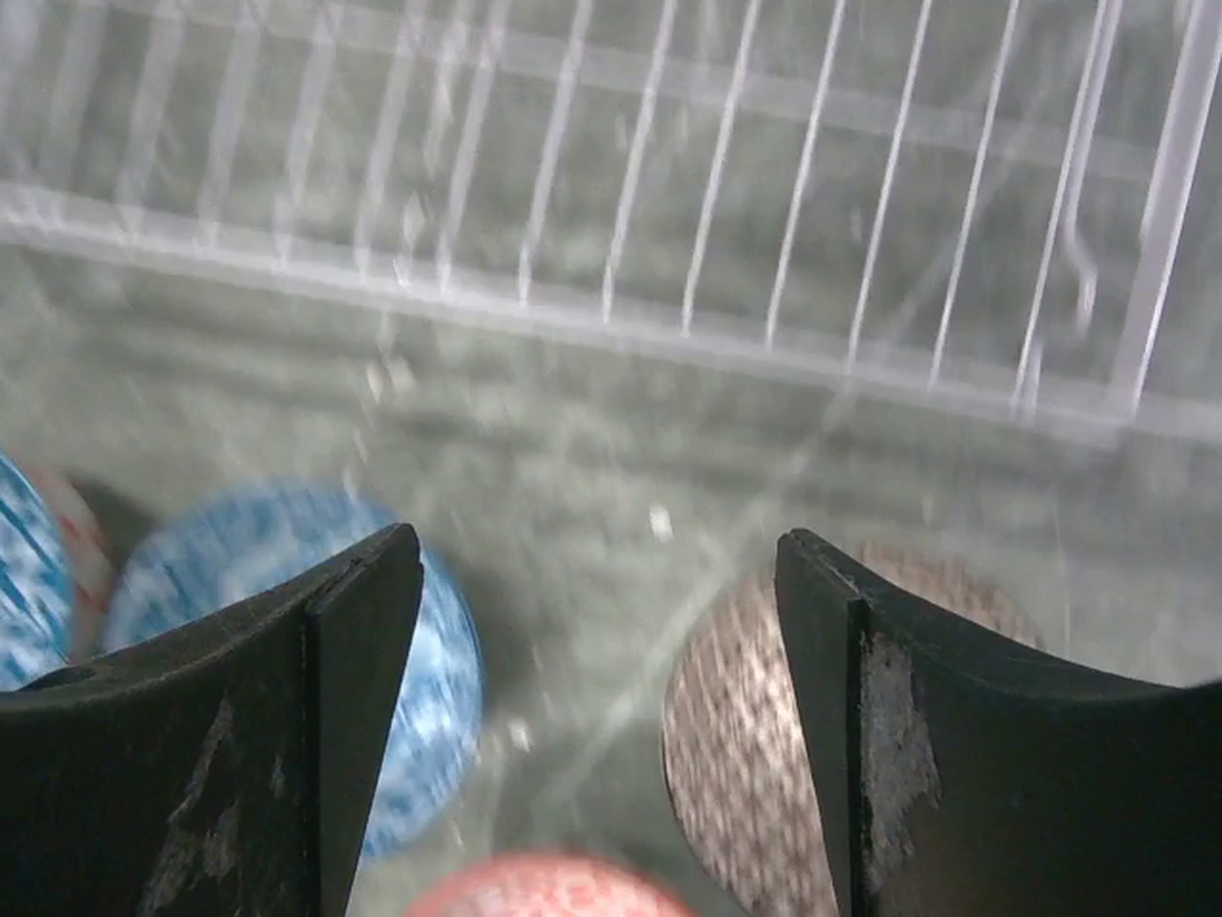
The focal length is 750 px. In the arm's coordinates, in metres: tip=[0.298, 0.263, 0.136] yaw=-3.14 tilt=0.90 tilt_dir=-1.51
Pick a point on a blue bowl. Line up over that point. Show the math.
Blue bowl: pixel (243, 543)
Going straight down, the gripper lands at: (642, 502)
Error right in the picture ≈ -0.129 m
Error up in the picture ≈ -0.013 m
Picture right, in the arm's axes = (cos(yaw), sin(yaw)) = (cos(-3.14), sin(-3.14)) = (-1.000, -0.002)
Picture up, in the arm's axes = (-sin(yaw), cos(yaw)) = (0.002, -1.000)
Move = error right × picture right + error up × picture up = -0.129 × (-1.000, -0.002) + (-0.013) × (0.002, -1.000) = (0.129, 0.013) m
Goal = tip + move = (0.298, 0.263) + (0.129, 0.013) = (0.427, 0.276) m
Distance to move = √(0.129² + 0.013²) = 0.130 m
Lined up before moving (within 0.02 m)? 0.130 ≥ 0.02, so no
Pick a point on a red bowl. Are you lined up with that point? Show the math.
Red bowl: pixel (520, 883)
Going straight down, the gripper lands at: (642, 502)
Error right in the picture ≈ -0.033 m
Error up in the picture ≈ -0.114 m
Picture right, in the arm's axes = (cos(yaw), sin(yaw)) = (cos(-3.14), sin(-3.14)) = (-1.000, -0.002)
Picture up, in the arm's axes = (-sin(yaw), cos(yaw)) = (0.002, -1.000)
Move = error right × picture right + error up × picture up = -0.033 × (-1.000, -0.002) + (-0.114) × (0.002, -1.000) = (0.033, 0.114) m
Goal = tip + move = (0.298, 0.263) + (0.033, 0.114) = (0.331, 0.377) m
Distance to move = √(0.033² + 0.114²) = 0.119 m
Lined up (within 0.02 m)? 0.119 ≥ 0.02, so no
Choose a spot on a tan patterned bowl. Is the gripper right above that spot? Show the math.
Tan patterned bowl: pixel (739, 784)
Going straight down, the gripper lands at: (642, 502)
Error right in the picture ≈ 0.033 m
Error up in the picture ≈ -0.083 m
Picture right, in the arm's axes = (cos(yaw), sin(yaw)) = (cos(-3.14), sin(-3.14)) = (-1.000, -0.002)
Picture up, in the arm's axes = (-sin(yaw), cos(yaw)) = (0.002, -1.000)
Move = error right × picture right + error up × picture up = 0.033 × (-1.000, -0.002) + (-0.083) × (0.002, -1.000) = (-0.033, 0.083) m
Goal = tip + move = (0.298, 0.263) + (-0.033, 0.083) = (0.265, 0.346) m
Distance to move = √((-0.033)² + 0.083²) = 0.089 m
Lined up (within 0.02 m)? 0.089 ≥ 0.02, so no
